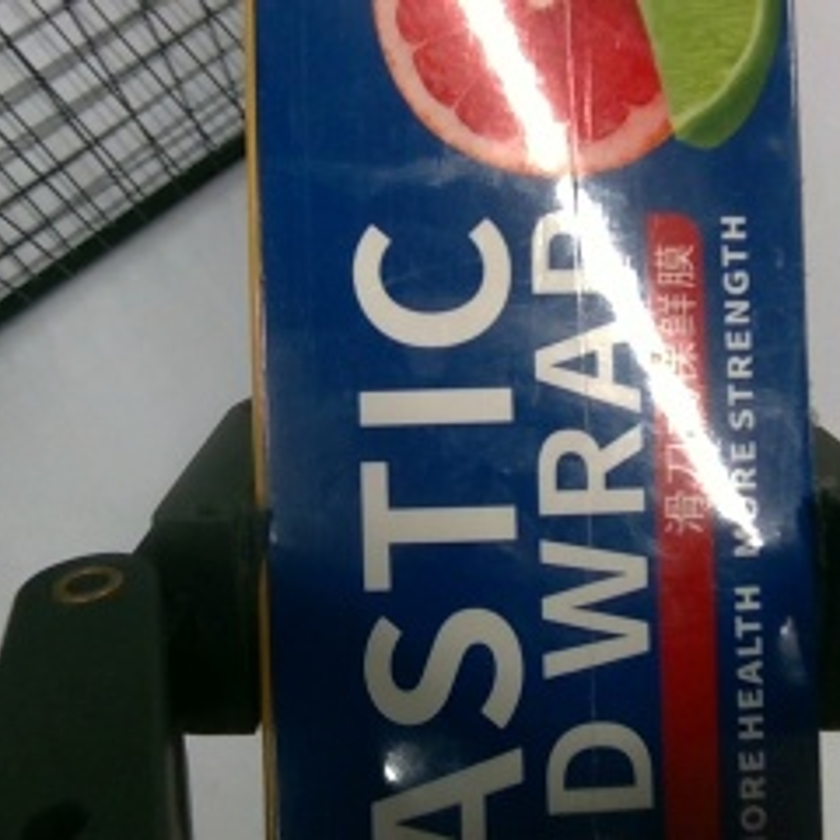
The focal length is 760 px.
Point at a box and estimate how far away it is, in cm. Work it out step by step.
Position in the image: (530, 421)
Edges: (258, 427), (807, 412)
Apparent size = sqrt((807 - 258)**2 + (427 - 412)**2) = 549 px
True size ~ 5.7 cm
Depth = focal length * true size / apparent size = 760 * 5.7 / 549 = 7.9 cm
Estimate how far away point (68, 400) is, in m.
0.215
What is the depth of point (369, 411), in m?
0.078
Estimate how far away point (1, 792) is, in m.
0.048
